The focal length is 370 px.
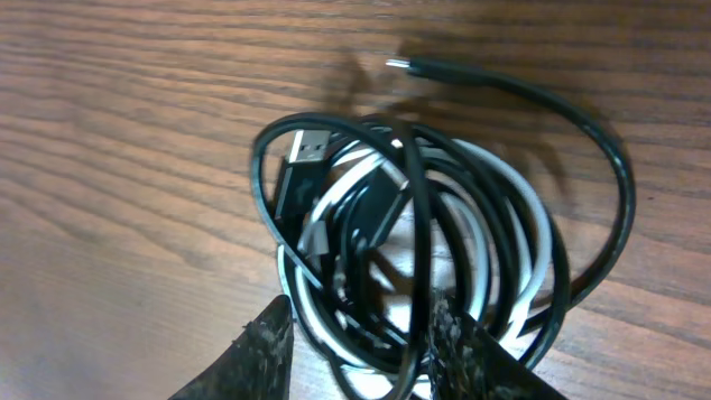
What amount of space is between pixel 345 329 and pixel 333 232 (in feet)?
0.13

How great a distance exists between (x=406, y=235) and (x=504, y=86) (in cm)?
6.6

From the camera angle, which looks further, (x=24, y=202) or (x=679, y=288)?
(x=24, y=202)

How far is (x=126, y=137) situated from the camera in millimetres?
184

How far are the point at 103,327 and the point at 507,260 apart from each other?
0.816ft

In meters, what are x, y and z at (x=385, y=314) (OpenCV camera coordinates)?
(0.013, 0.050, 0.161)

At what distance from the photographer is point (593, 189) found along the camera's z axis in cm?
12.3

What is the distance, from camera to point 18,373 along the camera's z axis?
28.2 centimetres

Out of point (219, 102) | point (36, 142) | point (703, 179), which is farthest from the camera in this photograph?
point (36, 142)

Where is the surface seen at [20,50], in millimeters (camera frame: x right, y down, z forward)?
(-180, -80, 193)

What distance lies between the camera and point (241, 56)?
15.2 cm

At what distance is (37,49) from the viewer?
0.19 m

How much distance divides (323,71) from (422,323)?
0.10m

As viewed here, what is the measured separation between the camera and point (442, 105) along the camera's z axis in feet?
0.43

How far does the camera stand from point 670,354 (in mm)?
128

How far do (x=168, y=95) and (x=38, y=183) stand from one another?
0.394 ft

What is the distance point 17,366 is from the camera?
0.920 ft

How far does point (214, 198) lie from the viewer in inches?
6.92

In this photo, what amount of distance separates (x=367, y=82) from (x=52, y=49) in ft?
0.56

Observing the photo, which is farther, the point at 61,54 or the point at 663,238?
the point at 61,54

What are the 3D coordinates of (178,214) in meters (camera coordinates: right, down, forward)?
(-0.091, 0.008, 0.186)

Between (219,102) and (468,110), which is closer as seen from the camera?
(468,110)

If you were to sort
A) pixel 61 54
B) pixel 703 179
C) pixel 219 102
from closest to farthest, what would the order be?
pixel 703 179, pixel 219 102, pixel 61 54
